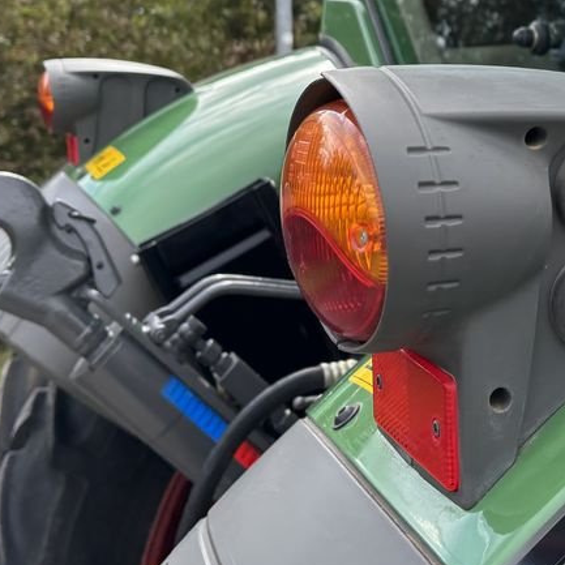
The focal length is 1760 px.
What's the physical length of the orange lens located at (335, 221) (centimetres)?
13.7 centimeters

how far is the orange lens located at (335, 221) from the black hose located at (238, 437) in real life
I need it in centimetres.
52.3 centimeters

